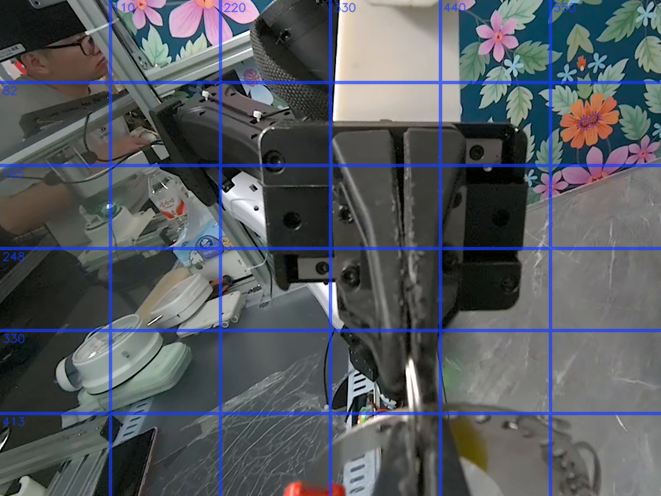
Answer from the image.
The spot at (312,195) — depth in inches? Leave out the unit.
6.3
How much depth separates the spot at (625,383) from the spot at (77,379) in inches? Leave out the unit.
13.6
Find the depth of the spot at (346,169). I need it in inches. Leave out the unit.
5.1
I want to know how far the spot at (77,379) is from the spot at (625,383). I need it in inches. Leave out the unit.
30.0
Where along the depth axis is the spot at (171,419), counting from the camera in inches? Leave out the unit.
28.0
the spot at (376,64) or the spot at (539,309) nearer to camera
spot at (376,64)
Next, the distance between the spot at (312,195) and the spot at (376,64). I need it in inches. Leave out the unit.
2.0
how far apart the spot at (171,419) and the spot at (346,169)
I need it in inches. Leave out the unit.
26.5
